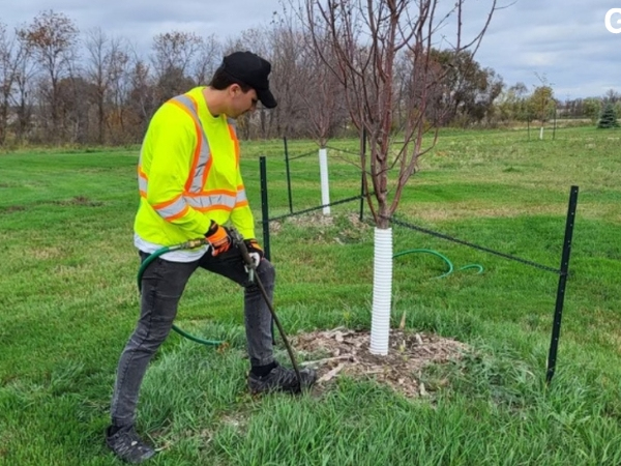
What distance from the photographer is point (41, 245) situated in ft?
28.7

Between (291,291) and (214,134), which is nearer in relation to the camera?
(214,134)

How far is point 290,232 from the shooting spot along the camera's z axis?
9.10 metres

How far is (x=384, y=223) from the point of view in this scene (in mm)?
3601

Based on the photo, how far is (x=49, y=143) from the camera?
33.6 metres

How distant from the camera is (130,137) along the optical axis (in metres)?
35.4

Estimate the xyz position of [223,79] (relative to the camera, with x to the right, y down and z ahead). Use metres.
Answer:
(-0.40, -0.69, 2.80)

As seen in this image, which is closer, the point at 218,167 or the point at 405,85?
the point at 218,167

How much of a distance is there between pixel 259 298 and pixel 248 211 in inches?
18.6

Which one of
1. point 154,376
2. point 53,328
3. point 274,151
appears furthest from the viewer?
point 274,151

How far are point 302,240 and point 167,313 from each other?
583 centimetres

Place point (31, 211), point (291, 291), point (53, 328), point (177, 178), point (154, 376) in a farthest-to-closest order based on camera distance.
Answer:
point (31, 211), point (291, 291), point (53, 328), point (154, 376), point (177, 178)

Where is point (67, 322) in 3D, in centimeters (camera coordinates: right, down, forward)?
(-207, 76, 529)

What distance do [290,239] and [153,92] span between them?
27868 mm

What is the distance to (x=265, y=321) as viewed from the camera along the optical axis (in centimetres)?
342

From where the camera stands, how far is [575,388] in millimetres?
3373

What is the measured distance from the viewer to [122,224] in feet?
34.7

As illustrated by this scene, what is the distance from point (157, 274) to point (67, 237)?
23.7ft

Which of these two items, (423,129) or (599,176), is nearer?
(423,129)

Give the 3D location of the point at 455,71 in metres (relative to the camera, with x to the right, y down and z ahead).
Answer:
(0.88, -0.97, 3.74)

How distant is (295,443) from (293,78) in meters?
13.3

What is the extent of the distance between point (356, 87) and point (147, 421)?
2.10m

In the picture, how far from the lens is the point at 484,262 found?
288 inches
